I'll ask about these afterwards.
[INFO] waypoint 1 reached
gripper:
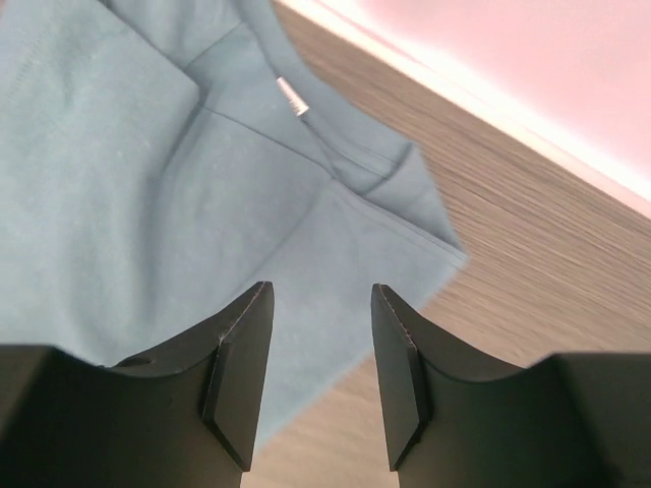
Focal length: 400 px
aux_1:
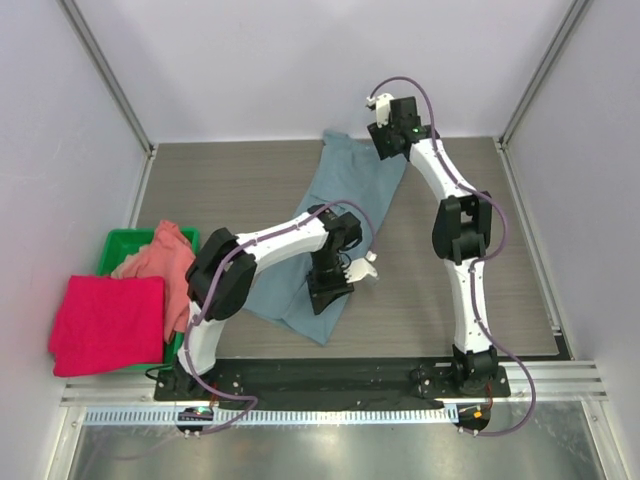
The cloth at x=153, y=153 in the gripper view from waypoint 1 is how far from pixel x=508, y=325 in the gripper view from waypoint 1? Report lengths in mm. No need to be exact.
~249 mm
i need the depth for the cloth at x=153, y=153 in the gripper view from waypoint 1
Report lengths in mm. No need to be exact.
I'd estimate 222 mm.
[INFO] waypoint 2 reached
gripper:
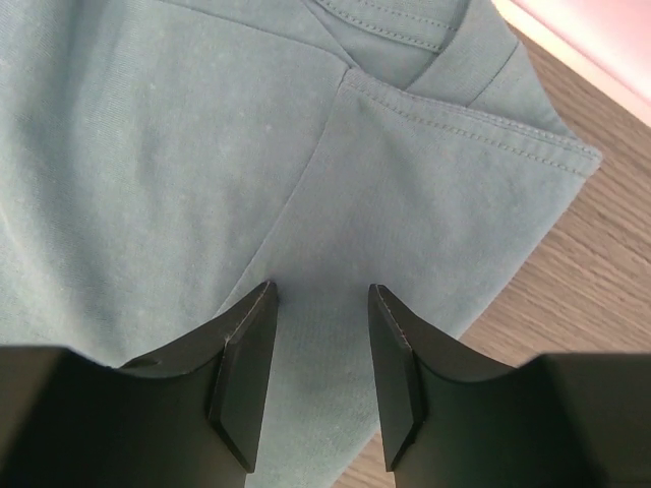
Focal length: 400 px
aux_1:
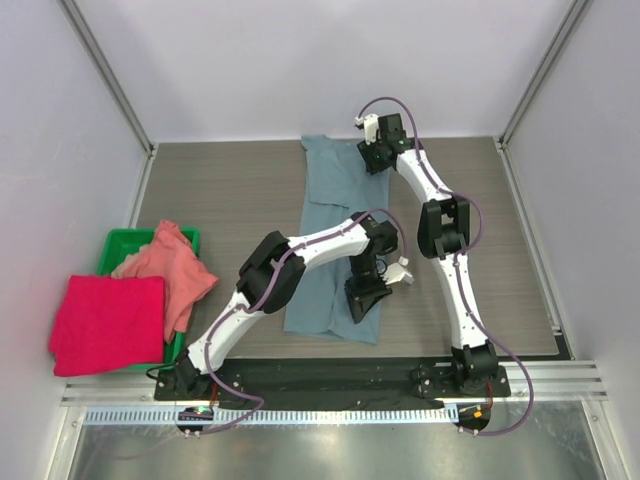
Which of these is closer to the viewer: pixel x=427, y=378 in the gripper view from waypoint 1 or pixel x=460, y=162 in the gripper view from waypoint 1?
I'd say pixel x=427, y=378 in the gripper view from waypoint 1.
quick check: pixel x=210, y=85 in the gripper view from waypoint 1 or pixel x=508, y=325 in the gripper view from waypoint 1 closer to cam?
Pixel x=210, y=85 in the gripper view from waypoint 1 is nearer the lens.
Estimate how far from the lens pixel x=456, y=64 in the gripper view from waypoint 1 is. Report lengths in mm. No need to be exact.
249 mm, roughly.
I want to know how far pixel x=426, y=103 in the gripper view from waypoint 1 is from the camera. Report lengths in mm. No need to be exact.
That's 251 mm.
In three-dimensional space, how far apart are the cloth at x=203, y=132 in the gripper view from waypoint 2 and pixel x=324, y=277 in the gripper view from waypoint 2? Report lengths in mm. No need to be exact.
Around 68 mm, point to point.
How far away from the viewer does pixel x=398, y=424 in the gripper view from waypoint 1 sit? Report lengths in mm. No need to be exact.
The camera is 95 mm from pixel x=398, y=424 in the gripper view from waypoint 1.
